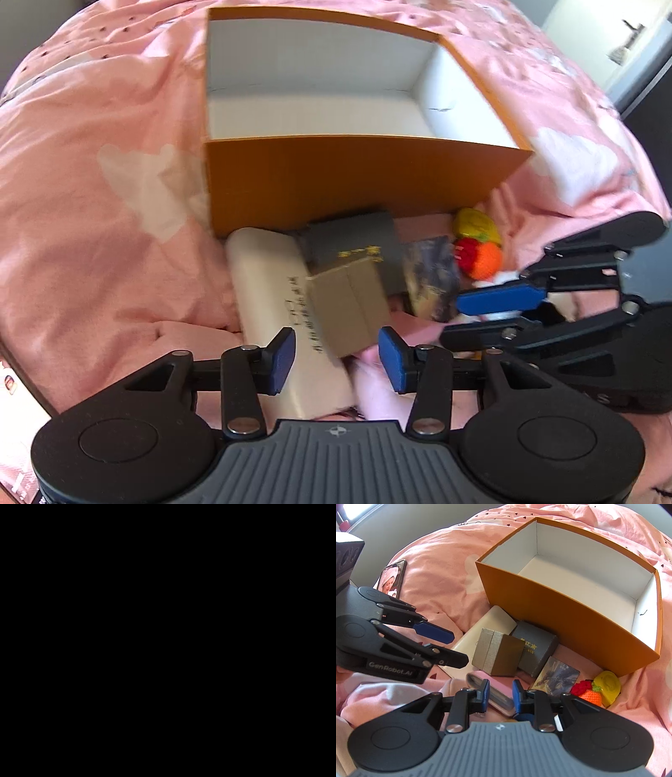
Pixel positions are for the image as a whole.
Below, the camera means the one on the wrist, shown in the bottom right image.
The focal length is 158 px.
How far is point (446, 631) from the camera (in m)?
0.200
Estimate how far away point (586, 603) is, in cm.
29.7
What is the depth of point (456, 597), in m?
0.298
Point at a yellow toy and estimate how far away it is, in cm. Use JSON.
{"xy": [607, 686], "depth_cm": 20.9}
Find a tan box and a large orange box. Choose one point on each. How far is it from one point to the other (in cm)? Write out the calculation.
Tan box: at (498, 657), depth ≈ 21.1 cm
Large orange box: at (567, 621), depth ≈ 20.5 cm
Gap across the image ≈ 10.8 cm
Depth gap = 21.1 − 20.5 = 0.6 cm
Total distance = √(gap across the image² + depth gap²) = √(10.8² + 0.6²) = 10.8 cm
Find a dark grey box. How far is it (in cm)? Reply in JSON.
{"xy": [535, 651], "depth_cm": 24.5}
